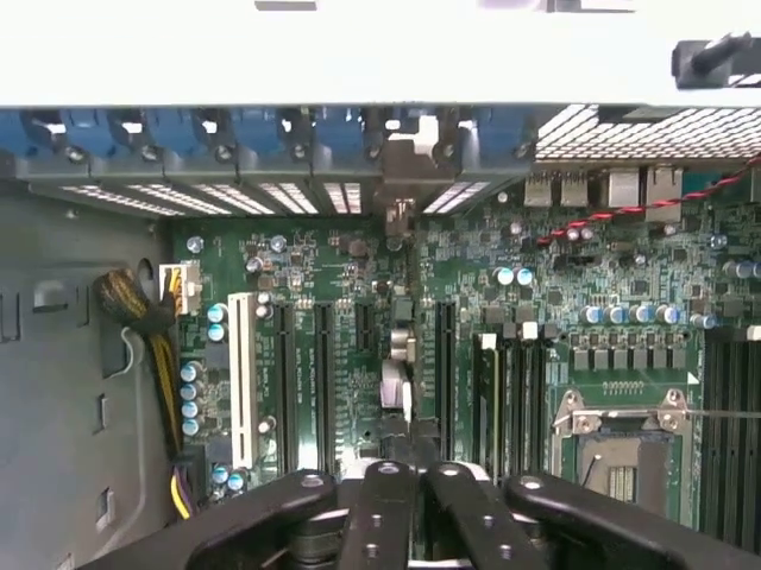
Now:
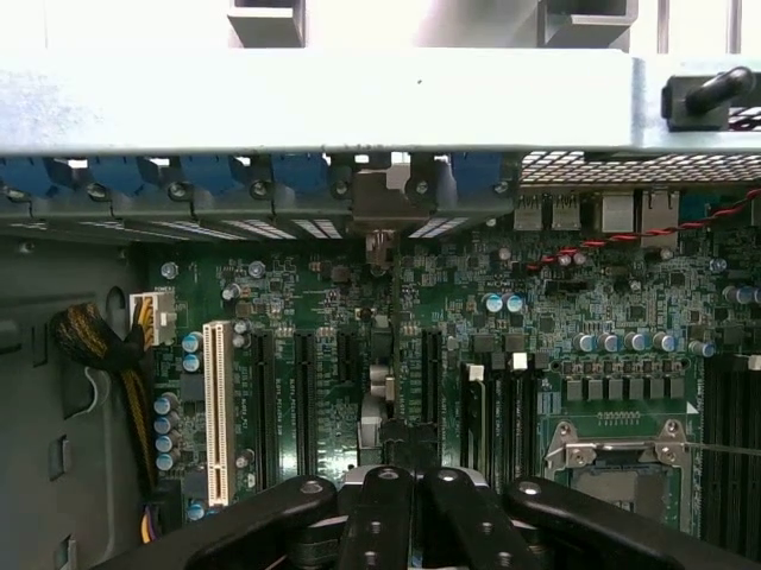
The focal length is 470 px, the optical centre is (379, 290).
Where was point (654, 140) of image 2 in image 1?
[665, 98]
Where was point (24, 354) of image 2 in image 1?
[69, 313]
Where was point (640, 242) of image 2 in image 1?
[645, 216]
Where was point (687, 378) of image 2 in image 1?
[689, 349]
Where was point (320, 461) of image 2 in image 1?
[338, 428]
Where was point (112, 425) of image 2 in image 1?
[142, 390]
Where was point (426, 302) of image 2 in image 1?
[440, 275]
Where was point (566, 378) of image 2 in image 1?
[573, 349]
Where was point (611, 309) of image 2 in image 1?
[617, 283]
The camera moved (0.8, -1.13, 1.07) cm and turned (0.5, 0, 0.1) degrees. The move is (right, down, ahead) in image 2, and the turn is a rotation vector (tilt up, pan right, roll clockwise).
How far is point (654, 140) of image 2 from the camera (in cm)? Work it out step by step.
Match in image 1: (665, 98)
Lens distortion: small
Corrected for the turn = (665, 98) rotated by (-0.5, 0, -0.1) degrees = (664, 102)
Shift in y = 102 - 140 = -38 px
Pixels from centre = 102 - 290 = -188 px
Depth = (focal length * move down - pixels from centre * move ahead) / shift = (470 * (-1.13) - (-188) * 1.07) / (-38) = (-531.1 - (-201.16)) / (-38) = -329.94 / (-38) = 8.7 cm
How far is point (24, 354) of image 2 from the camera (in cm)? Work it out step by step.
Match in image 1: (69, 313)
Lens distortion: small
Corrected for the turn = (69, 313) rotated by (-0.5, 0, -0.1) degrees = (69, 318)
Shift in x = 69 - 24 = 45 px
Pixels from centre = 69 - 379 = -310 px
Depth = (focal length * move right - pixels from centre * move ahead) / shift = (470 * 0.8 - (-310) * 1.07) / 45 = (376 - (-331.7)) / 45 = 707.7 / 45 = 15.7 cm
